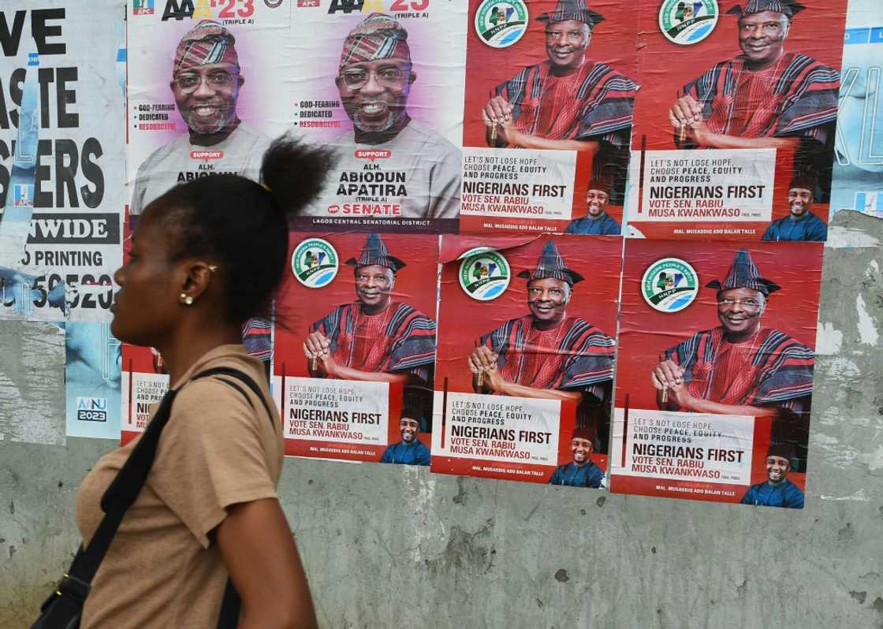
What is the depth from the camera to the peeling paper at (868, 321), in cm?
292.6
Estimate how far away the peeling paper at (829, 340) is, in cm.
296.1
